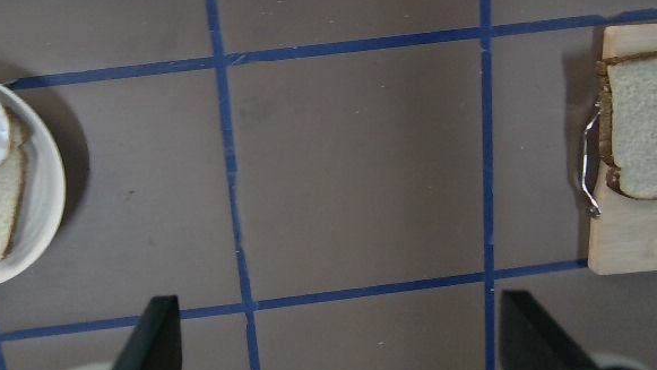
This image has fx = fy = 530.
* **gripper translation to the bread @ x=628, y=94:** 27.7 centimetres right, 4.2 centimetres up, 30.7 centimetres forward
